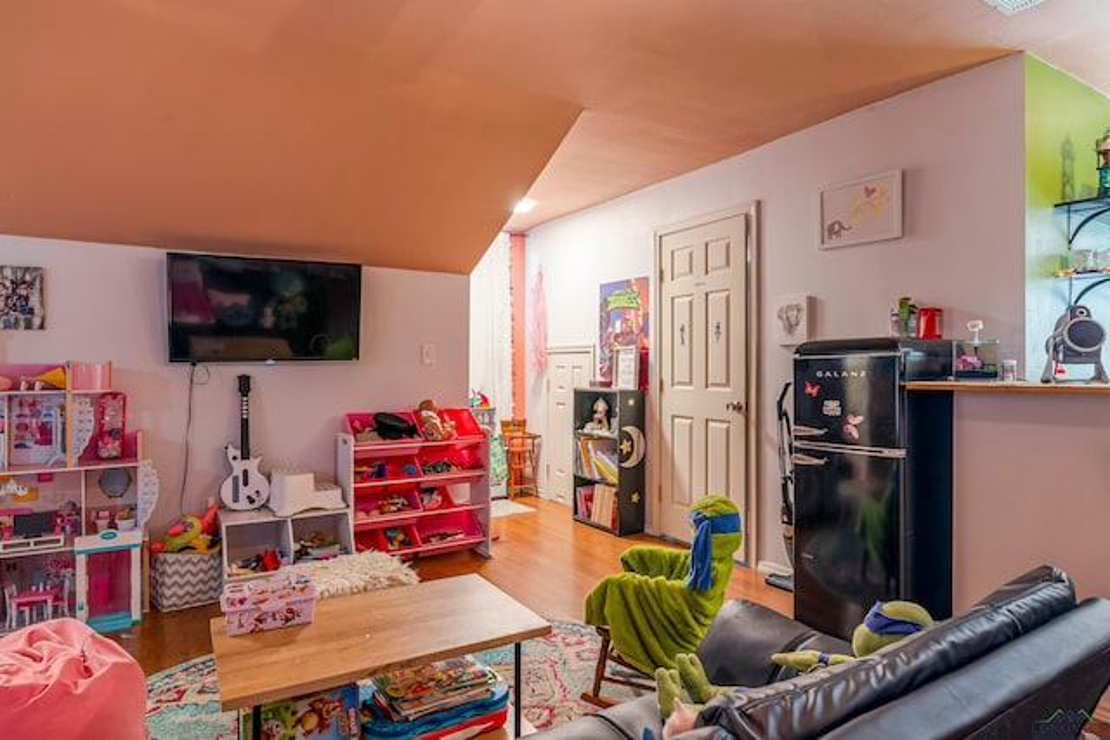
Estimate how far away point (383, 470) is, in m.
3.891
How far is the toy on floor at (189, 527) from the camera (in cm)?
329.5
